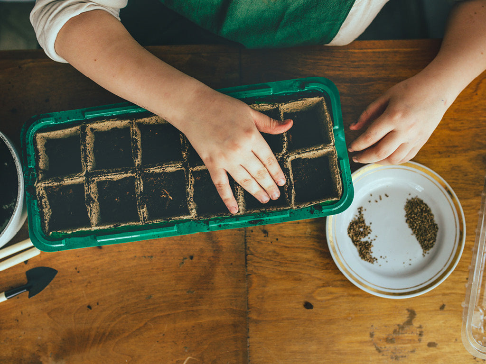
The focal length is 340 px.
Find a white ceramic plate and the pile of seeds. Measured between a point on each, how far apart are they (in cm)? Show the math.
White ceramic plate: pixel (396, 233), depth ≈ 45.5 cm
Pile of seeds: pixel (360, 236), depth ≈ 45.2 cm
Offset across the image ≈ 4.8 cm
Depth offset = 45.5 - 45.2 = 0.3 cm
Distance = sqrt(offset across the image^2 + depth offset^2) = sqrt(4.8^2 + 0.3^2) = 4.8 cm
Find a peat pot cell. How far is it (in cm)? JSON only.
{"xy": [307, 124], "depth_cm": 41.4}
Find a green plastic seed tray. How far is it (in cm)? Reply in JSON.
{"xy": [169, 175], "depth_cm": 40.7}
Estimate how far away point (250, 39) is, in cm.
42.2
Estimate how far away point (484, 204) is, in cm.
44.7
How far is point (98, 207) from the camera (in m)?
0.40
